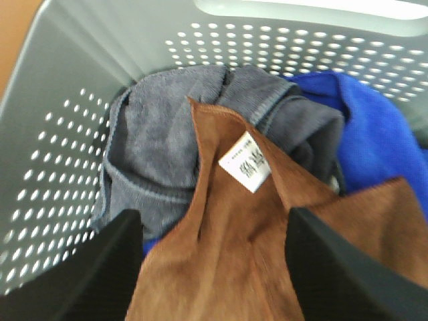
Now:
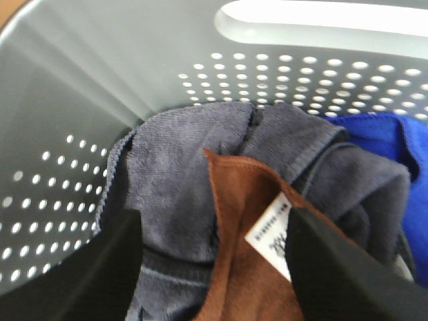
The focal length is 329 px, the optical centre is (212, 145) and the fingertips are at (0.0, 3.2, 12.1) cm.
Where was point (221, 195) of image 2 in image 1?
[201, 133]
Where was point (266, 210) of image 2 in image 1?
[235, 144]
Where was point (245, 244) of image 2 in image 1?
[220, 170]
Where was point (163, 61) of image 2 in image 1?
[153, 30]
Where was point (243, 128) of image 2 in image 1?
[218, 85]
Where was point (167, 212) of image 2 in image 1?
[159, 152]
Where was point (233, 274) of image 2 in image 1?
[211, 192]
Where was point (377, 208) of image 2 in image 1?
[318, 143]
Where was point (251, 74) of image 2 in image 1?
[223, 41]
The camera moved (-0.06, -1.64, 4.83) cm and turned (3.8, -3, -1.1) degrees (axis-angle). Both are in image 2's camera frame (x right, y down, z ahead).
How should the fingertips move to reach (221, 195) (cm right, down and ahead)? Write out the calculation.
Same point in image 1: (201, 133)
Lens distortion: small
Corrected for the turn = (201, 133) rotated by (-3.8, 3, 1.1) degrees = (218, 155)
Shift in y = 155 - 195 = -40 px
Pixels from centre = 155 - 145 = 10 px
Depth = (focal length * move down - pixels from centre * move ahead) / shift = (329 * (-1.64) - 10 * 4.83) / (-40) = (-539.56 - 48.3) / (-40) = -587.86 / (-40) = 14.7 cm
Right of the camera = (x - centre x) * depth / focal length = (221 - 212) * 14.7 / 329 = 0.4 cm
Down from the camera = (y - centre y) * depth / focal length = (195 - 145) * 14.7 / 329 = 2.2 cm
From the fingertips = (right, down, depth) - fingertips = (0.4, 2.2, 14.7) - (0.0, 3.2, 12.1) = (0.4, -1.0, 2.6) cm
Is that point where the fingertips would close? no
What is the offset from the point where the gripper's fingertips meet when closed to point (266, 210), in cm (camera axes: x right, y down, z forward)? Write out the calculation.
Same point in image 1: (235, 144)
Lens distortion: small
Corrected for the turn = (235, 144) rotated by (-3.8, 3, 1.1) degrees = (252, 167)
Shift in y = 167 - 210 = -43 px
Pixels from centre = 167 - 145 = 22 px
Depth = (focal length * move down - pixels from centre * move ahead) / shift = (329 * (-1.64) - 22 * 4.83) / (-43) = (-539.56 - 106.26) / (-43) = -645.82 / (-43) = 15.0 cm
Right of the camera = (x - centre x) * depth / focal length = (266 - 212) * 15.0 / 329 = 2.5 cm
Down from the camera = (y - centre y) * depth / focal length = (210 - 145) * 15.0 / 329 = 3.0 cm
From the fingertips = (right, down, depth) - fingertips = (2.5, 3.0, 15.0) - (0.0, 3.2, 12.1) = (2.5, -0.2, 2.9) cm
Is that point where the fingertips would close? no
